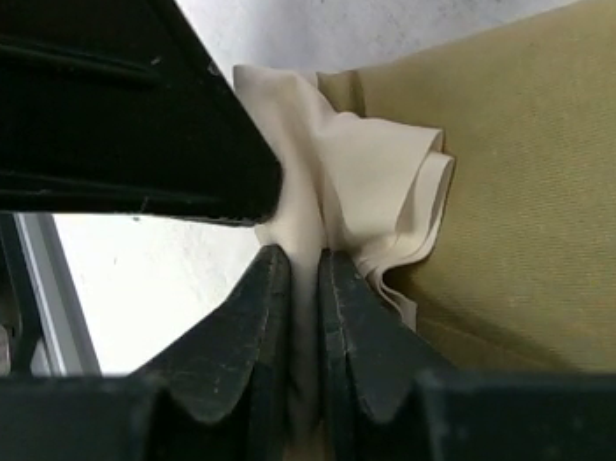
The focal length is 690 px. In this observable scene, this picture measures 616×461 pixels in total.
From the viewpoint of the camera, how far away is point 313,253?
13.9 cm

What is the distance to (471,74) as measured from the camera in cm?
13.0

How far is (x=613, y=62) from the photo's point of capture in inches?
4.26

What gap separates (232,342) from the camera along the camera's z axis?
0.093 metres

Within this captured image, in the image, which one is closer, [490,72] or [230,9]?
[490,72]

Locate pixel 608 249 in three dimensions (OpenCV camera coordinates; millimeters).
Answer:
(47, 3, 109)

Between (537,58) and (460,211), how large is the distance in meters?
0.031

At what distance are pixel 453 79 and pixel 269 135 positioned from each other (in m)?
0.039

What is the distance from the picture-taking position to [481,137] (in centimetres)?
12.7

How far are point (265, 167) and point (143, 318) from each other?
138 mm

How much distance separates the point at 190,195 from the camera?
128 millimetres

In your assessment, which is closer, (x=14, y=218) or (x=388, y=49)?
(x=388, y=49)

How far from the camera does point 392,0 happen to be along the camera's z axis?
15.1 cm

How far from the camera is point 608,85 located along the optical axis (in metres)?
0.109

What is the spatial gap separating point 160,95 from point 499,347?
7.5cm

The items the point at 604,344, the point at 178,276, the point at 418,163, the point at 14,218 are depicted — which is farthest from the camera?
the point at 14,218

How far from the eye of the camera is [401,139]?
13.4 cm

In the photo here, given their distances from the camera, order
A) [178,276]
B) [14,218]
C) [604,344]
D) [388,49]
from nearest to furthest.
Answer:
1. [604,344]
2. [388,49]
3. [178,276]
4. [14,218]

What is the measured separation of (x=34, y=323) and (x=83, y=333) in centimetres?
6.4

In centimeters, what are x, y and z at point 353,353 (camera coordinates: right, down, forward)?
(0.6, 1.5, 9.0)

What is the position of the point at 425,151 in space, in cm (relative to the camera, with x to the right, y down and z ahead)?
(2.2, -1.5, 13.1)

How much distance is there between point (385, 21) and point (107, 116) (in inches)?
2.74

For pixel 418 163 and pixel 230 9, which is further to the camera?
pixel 230 9
